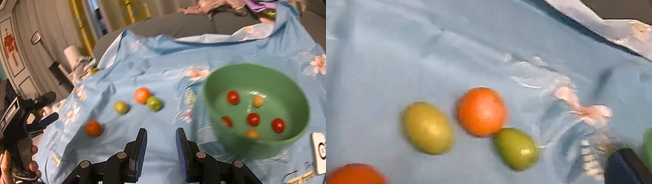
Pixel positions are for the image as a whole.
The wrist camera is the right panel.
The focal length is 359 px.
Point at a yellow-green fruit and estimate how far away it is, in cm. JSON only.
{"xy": [427, 128], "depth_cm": 26.8}
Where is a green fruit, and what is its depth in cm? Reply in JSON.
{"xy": [515, 148], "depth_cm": 31.5}
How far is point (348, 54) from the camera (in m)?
0.31
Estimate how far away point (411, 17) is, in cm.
35.9
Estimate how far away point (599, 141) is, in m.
0.45
